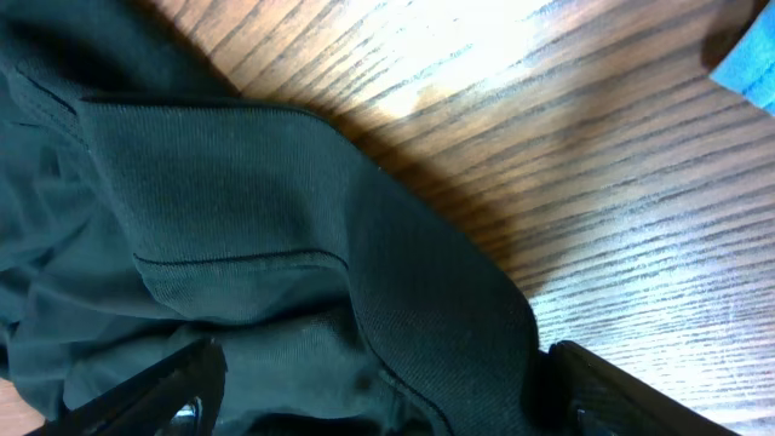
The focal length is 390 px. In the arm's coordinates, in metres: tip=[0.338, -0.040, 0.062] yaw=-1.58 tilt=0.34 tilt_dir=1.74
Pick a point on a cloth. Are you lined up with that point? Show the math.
Cloth: at (744, 73)
Spot straight below the gripper: (445, 225)
Error right in the image ≈ 0.073 m
Error up in the image ≈ 0.062 m
Image right, in the arm's axes = (cos(yaw), sin(yaw)) = (cos(-1.58), sin(-1.58)) = (-0.009, -1.000)
Image up, in the arm's axes = (-sin(yaw), cos(yaw)) = (1.000, -0.009)
Move = error right * image right + error up * image up = 0.073 * (-0.009, -1.000) + 0.062 * (1.000, -0.009) = (0.061, -0.074) m
New position = tip + move = (0.338, -0.040) + (0.061, -0.074) = (0.399, -0.114) m
Distance to move = sqrt(0.061^2 + (-0.074)^2) = 0.096 m
Lined up (within 0.02 m)? 0.096 >= 0.02, so no
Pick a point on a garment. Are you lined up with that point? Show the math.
Garment: at (206, 222)
Spot straight below the gripper: (445, 225)
Error right in the image ≈ -0.083 m
Error up in the image ≈ 0.004 m
Image right, in the arm's axes = (cos(yaw), sin(yaw)) = (cos(-1.58), sin(-1.58)) = (-0.009, -1.000)
Image up, in the arm's axes = (-sin(yaw), cos(yaw)) = (1.000, -0.009)
Move = error right * image right + error up * image up = -0.083 * (-0.009, -1.000) + 0.004 * (1.000, -0.009) = (0.005, 0.083) m
New position = tip + move = (0.338, -0.040) + (0.005, 0.083) = (0.343, 0.043) m
Distance to move = sqrt(0.005^2 + 0.083^2) = 0.083 m
Lined up (within 0.02 m)? 0.083 >= 0.02, so no
